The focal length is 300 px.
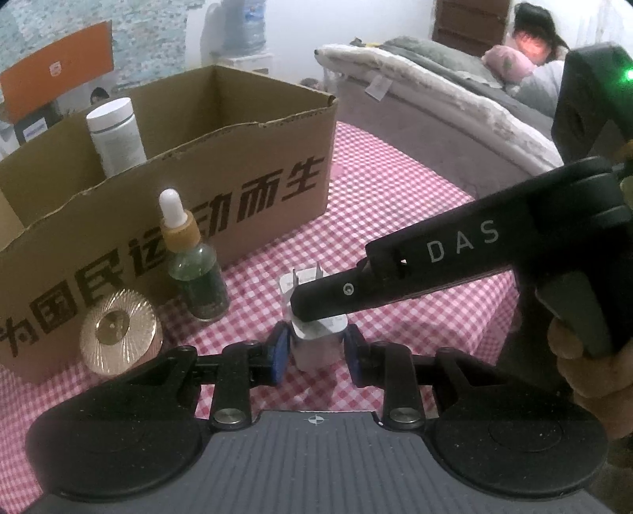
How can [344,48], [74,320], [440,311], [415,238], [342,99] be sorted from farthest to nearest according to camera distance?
[342,99]
[344,48]
[440,311]
[74,320]
[415,238]

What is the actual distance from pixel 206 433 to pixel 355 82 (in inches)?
29.20

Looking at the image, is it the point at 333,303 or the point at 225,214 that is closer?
the point at 333,303

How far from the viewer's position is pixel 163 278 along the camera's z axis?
0.575ft

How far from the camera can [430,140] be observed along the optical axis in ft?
1.81

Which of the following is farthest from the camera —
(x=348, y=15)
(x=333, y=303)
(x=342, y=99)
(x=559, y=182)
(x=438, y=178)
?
(x=348, y=15)

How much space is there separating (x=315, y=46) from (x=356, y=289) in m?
2.12

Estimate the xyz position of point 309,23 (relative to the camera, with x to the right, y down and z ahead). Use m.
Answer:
(-0.056, -1.544, 1.480)

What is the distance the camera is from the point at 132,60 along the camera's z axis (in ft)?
3.47

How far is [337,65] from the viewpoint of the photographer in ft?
2.02

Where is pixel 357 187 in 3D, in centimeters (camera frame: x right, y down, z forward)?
(4.0, -7.4, 29.5)

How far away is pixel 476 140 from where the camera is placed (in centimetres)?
46.0

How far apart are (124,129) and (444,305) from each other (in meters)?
0.32

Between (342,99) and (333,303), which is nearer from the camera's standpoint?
(333,303)

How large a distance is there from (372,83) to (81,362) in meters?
0.69

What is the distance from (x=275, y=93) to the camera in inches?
8.78

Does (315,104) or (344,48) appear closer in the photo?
(315,104)

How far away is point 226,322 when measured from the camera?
0.604 ft

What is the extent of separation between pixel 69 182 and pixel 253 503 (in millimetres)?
349

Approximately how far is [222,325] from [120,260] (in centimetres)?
7.7

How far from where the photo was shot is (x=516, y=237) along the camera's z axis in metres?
0.06

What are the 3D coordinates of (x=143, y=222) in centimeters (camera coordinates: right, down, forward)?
(-9.5, -2.1, 14.0)

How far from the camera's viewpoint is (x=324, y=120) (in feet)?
0.60
